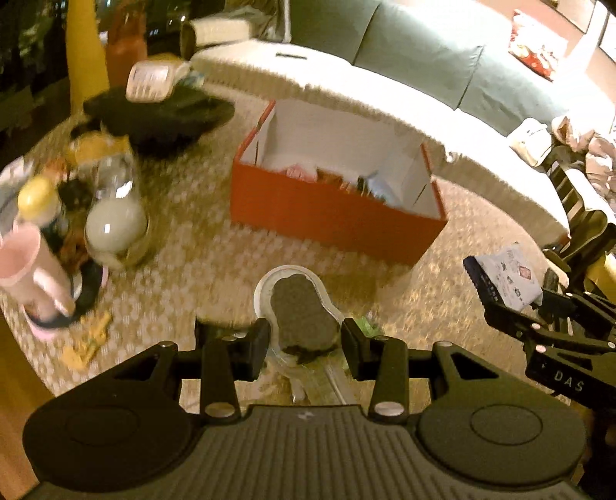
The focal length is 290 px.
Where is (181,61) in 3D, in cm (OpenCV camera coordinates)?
(-61.7, -98.0, 111.0)

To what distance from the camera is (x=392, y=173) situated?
52.2 centimetres

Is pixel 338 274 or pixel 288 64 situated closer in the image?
pixel 338 274

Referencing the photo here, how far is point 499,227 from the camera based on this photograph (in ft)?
1.822

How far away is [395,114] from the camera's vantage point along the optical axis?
97.2cm

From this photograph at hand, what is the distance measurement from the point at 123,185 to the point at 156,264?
121mm

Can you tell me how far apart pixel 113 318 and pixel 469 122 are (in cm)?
158.1

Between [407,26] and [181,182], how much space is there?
60.67 inches

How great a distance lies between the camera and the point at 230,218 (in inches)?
16.25

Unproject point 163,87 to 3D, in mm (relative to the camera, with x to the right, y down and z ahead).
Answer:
(-220, -264, 355)

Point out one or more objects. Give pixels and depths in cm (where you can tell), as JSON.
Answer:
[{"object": "pale round jar", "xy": [114, 223], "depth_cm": 28.1}, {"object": "sofa", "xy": [424, 65], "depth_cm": 123.0}, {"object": "black case", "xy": [162, 115], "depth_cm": 37.5}, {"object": "pink mug", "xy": [33, 265]}, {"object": "yellow-capped bottle", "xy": [37, 196]}, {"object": "yellow toy", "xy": [89, 342], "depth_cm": 25.3}]

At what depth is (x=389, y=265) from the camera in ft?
1.369

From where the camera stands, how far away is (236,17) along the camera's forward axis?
47.59 inches

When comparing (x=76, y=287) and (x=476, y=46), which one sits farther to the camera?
(x=476, y=46)

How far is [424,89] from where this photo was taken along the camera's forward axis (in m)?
1.307

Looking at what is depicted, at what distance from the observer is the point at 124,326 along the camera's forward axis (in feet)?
0.932

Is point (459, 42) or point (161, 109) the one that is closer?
point (161, 109)

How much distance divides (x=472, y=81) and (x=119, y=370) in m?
1.755
